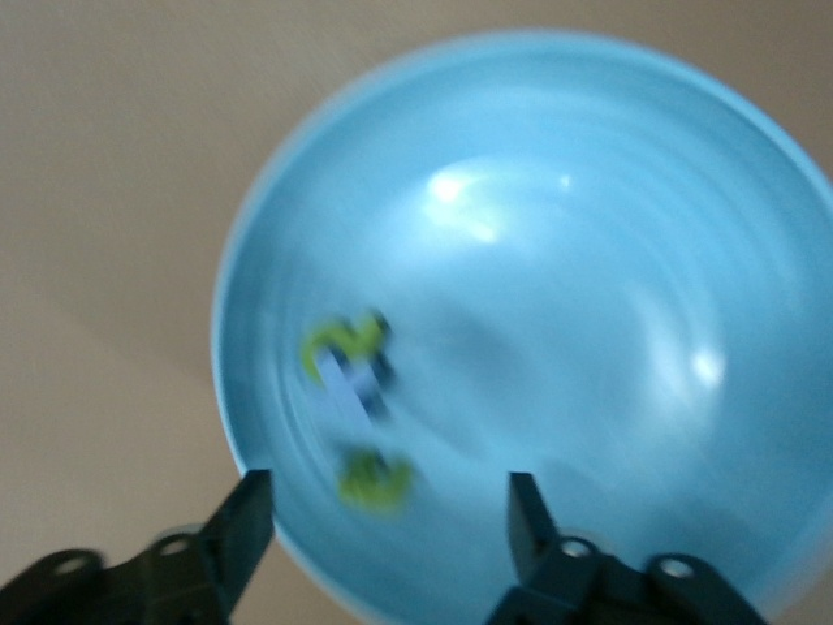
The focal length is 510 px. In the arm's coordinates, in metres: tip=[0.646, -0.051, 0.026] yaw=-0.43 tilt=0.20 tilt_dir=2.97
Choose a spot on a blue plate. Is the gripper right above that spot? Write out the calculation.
Blue plate: at (612, 327)
Spot straight below the gripper: (407, 471)
Offset right in the image ≈ 0.072 m
Offset up in the image ≈ 0.056 m
Image right, in the arm's axes = (cos(yaw), sin(yaw)) = (cos(-0.43), sin(-0.43)) = (0.909, -0.417)
Image up, in the arm's axes = (-sin(yaw), cos(yaw)) = (0.417, 0.909)
Move = offset right * image right + offset up * image up = 0.072 * (0.909, -0.417) + 0.056 * (0.417, 0.909) = (0.089, 0.021) m
New position = tip + move = (0.646, -0.051) + (0.089, 0.021) = (0.735, -0.030) m
Length of the move = sqrt(0.089^2 + 0.021^2) = 0.091 m
Lined up (within 0.02 m)? 0.091 >= 0.02, so no
